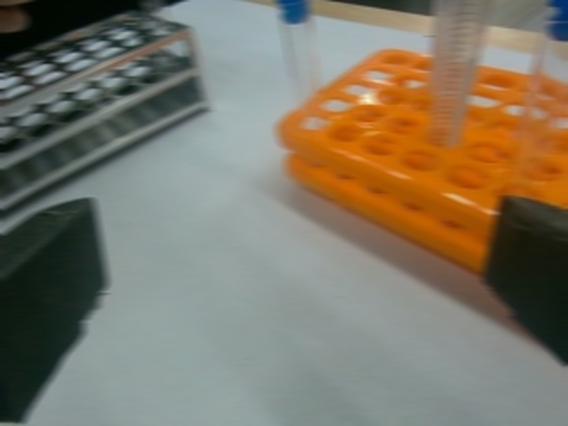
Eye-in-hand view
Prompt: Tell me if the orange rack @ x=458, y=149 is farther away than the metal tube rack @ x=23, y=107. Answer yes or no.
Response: No

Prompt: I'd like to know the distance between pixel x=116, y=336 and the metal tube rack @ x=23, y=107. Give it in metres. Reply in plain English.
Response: The straight-line distance between pixel x=116, y=336 and the metal tube rack @ x=23, y=107 is 0.165 metres.

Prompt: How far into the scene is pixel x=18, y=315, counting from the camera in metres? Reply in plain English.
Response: In camera coordinates, pixel x=18, y=315 has a depth of 0.060 metres.

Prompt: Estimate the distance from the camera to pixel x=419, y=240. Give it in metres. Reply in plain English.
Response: From the lens, pixel x=419, y=240 is about 0.203 metres away.

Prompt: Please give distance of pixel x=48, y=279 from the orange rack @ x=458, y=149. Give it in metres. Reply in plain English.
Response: The straight-line distance between pixel x=48, y=279 and the orange rack @ x=458, y=149 is 0.186 metres.

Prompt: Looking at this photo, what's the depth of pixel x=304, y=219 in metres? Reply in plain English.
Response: The distance from the camera to pixel x=304, y=219 is 0.240 metres.

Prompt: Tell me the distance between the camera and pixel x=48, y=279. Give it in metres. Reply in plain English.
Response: The distance from the camera to pixel x=48, y=279 comes out to 0.067 metres.

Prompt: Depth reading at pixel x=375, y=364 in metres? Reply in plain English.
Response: Pixel x=375, y=364 has a depth from the camera of 0.171 metres.

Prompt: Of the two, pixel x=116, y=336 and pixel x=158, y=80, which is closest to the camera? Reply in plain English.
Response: Of pixel x=116, y=336 and pixel x=158, y=80, the camera is closer to pixel x=116, y=336.

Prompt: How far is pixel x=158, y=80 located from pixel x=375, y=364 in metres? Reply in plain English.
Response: From pixel x=158, y=80 to pixel x=375, y=364 it is 0.260 metres.

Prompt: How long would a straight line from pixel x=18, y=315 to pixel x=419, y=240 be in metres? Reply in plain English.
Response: Measured point to point, pixel x=18, y=315 and pixel x=419, y=240 are 0.182 metres apart.

